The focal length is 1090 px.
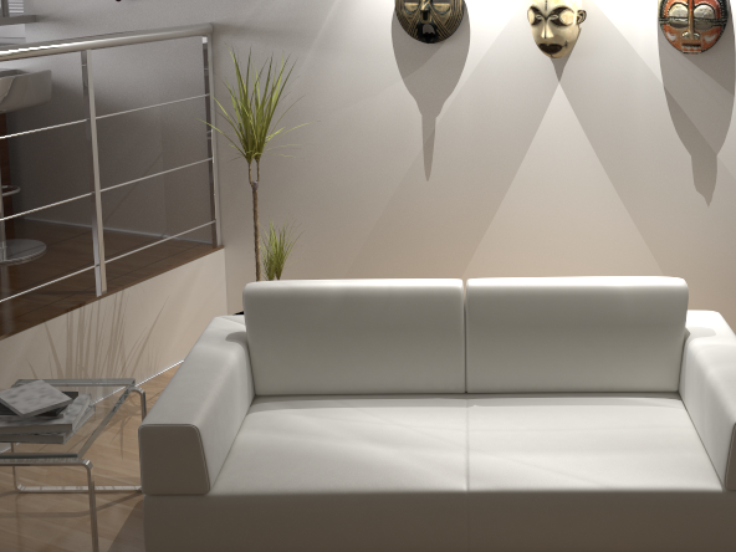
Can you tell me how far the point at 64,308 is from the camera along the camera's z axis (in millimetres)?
4433

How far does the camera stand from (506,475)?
3.10 metres

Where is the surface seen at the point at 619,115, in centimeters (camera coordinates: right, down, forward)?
(97, -61, 409)

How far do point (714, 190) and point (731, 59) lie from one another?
501mm

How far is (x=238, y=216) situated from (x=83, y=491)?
159 cm

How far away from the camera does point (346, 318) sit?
11.9 feet

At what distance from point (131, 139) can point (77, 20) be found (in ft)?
2.12

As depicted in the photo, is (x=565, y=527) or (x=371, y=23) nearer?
(x=565, y=527)

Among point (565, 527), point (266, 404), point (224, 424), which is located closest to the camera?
point (565, 527)

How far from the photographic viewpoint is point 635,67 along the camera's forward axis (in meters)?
4.01

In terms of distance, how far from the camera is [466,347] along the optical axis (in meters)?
3.60

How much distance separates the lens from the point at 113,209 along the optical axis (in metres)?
5.54

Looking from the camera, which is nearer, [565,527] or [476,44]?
[565,527]

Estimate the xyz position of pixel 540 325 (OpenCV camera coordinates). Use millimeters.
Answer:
(559, 157, 3562)

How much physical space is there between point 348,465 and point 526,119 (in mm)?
1728

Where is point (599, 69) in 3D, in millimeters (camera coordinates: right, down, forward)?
(891, -789, 4080)

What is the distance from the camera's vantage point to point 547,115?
4243mm

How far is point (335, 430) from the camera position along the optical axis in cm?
339

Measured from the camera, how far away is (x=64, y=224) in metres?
5.72

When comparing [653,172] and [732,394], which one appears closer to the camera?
[732,394]

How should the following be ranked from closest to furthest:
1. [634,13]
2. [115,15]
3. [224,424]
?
1. [224,424]
2. [634,13]
3. [115,15]

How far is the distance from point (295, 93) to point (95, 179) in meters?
0.94

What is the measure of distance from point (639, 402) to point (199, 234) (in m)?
2.52
